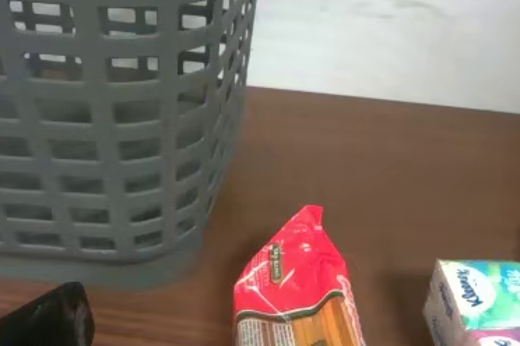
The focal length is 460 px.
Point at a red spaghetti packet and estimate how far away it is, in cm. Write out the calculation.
Pixel: (308, 309)
Opposite edges: (233, 326), (352, 296)
Span in the image = √((352 − 233)² + (326 − 296)²) = 123 px
Real span ≈ 6.7 cm
Depth = focal length × real span / span in the image = 460 × 6.7 / 123 = 25.1 cm
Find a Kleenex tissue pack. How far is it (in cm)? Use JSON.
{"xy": [487, 324], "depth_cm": 23.2}
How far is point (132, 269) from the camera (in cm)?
29.6
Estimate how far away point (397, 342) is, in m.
0.28
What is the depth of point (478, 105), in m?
0.63
